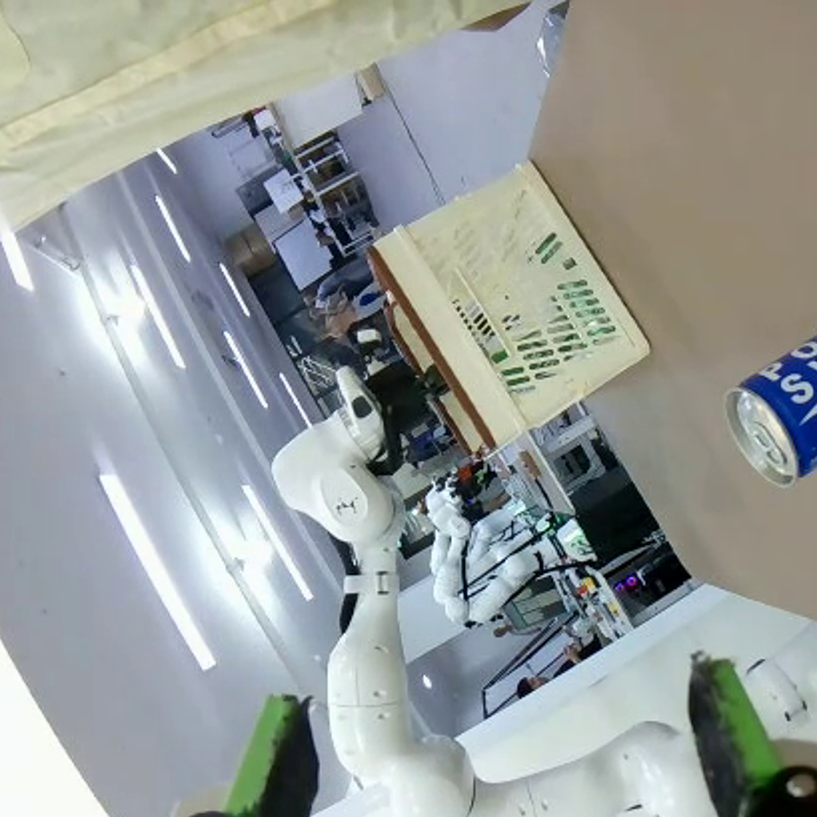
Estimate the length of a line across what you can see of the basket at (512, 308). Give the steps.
Actual span ≈ 24.9 cm
Edges: (441, 208), (565, 406)
Span in the image = sqrt((565 - 441)^2 + (406 - 208)^2) = 234 px
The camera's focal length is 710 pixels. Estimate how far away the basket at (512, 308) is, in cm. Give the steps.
Depth = focal length * actual span / span in the image = 710 * 24.9 / 234 = 75.6 cm
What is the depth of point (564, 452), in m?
4.025
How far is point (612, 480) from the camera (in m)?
3.733
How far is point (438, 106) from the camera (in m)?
3.521
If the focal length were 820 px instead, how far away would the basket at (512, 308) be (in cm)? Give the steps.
Depth = focal length * actual span / span in the image = 820 * 24.9 / 234 = 87.3 cm
